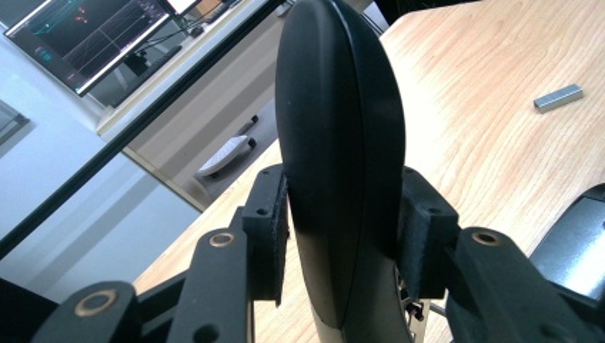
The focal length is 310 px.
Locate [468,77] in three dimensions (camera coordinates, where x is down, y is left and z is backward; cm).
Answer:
(-12.0, -21.3, -39.7)

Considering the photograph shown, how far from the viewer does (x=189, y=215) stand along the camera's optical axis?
1.487 m

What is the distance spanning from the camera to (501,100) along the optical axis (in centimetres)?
34.1

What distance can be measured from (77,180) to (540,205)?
1145mm

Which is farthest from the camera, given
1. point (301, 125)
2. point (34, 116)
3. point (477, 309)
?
point (34, 116)

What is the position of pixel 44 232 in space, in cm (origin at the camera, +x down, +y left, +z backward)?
(24.2, 102.5, -121.9)

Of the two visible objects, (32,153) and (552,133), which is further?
(32,153)

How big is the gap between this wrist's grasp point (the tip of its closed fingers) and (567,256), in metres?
0.196

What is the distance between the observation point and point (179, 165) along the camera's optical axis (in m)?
1.450

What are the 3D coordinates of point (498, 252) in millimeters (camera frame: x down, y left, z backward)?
(17, -41, -65)

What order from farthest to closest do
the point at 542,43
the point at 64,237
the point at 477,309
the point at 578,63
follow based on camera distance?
1. the point at 64,237
2. the point at 542,43
3. the point at 578,63
4. the point at 477,309

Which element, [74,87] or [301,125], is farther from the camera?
[74,87]

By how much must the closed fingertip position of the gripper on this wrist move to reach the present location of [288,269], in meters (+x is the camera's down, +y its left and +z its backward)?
(0.106, 0.026, -0.246)

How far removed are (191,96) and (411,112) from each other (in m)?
1.198

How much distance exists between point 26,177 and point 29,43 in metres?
0.666

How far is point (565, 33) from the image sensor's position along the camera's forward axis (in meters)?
0.352

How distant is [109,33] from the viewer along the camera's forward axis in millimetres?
1498

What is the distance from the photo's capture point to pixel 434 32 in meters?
0.523

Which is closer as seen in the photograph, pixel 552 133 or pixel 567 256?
pixel 567 256

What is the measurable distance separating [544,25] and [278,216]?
0.471m

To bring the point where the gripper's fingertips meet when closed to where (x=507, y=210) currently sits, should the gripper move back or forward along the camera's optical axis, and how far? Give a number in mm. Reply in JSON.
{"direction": "forward", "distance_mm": 147}

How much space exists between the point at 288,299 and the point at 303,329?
3.9 cm

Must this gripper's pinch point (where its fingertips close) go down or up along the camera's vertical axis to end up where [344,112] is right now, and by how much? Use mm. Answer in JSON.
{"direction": "up", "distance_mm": 21}

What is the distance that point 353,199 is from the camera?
0.256 ft

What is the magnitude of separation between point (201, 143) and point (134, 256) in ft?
1.973

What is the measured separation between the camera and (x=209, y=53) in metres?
1.090

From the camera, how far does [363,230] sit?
80 millimetres
